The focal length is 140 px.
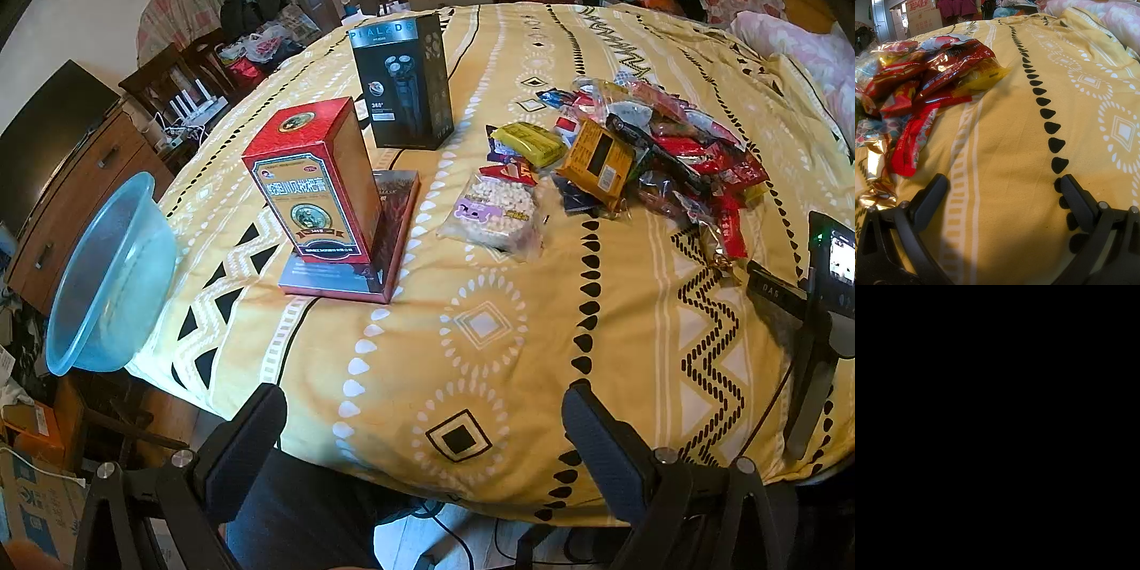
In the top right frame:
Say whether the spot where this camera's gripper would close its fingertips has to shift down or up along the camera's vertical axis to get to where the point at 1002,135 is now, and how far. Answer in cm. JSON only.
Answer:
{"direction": "up", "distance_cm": 3.9}

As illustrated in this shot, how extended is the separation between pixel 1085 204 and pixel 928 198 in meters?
0.099

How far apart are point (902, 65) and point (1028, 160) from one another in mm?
179

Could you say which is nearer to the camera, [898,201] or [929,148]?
[898,201]

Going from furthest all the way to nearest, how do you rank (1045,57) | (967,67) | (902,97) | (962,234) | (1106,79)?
(1045,57), (1106,79), (967,67), (902,97), (962,234)

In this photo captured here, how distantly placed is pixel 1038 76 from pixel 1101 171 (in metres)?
0.147

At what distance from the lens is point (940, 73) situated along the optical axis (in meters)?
0.133

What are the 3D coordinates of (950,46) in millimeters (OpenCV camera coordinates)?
(-63, -124, 134)

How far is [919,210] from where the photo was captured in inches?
2.44

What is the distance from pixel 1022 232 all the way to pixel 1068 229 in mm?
34

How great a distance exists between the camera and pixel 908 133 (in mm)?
103

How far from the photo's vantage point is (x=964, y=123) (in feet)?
0.416

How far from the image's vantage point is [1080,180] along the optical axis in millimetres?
91

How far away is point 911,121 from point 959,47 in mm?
119

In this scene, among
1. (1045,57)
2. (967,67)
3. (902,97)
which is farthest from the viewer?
(1045,57)

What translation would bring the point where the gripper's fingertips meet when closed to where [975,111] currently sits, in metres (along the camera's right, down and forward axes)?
(-0.028, -0.065, 0.005)

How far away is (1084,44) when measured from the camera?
0.236 meters

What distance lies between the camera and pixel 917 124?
109 mm

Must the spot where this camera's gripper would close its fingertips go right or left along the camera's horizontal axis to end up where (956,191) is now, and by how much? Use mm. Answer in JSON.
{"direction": "left", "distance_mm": 36}

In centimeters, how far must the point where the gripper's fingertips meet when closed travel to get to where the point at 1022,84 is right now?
11.5

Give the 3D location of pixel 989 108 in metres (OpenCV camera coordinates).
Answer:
(-0.009, -0.035, 0.137)

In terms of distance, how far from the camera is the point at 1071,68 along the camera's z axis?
0.618ft

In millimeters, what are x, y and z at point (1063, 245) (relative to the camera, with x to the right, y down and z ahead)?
(45, 74, 65)

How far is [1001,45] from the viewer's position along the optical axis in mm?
269
